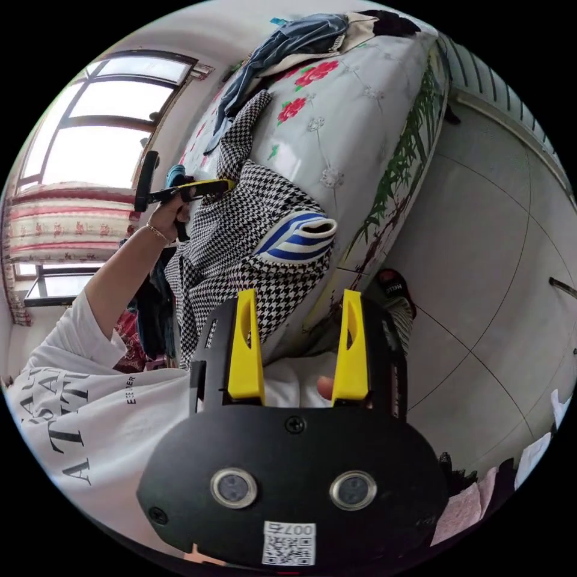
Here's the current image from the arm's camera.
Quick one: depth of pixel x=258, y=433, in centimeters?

Roughly 4.2 centimetres

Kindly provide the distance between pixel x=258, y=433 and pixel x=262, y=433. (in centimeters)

Roughly 0.1 centimetres

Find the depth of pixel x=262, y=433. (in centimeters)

Roughly 4.2 centimetres

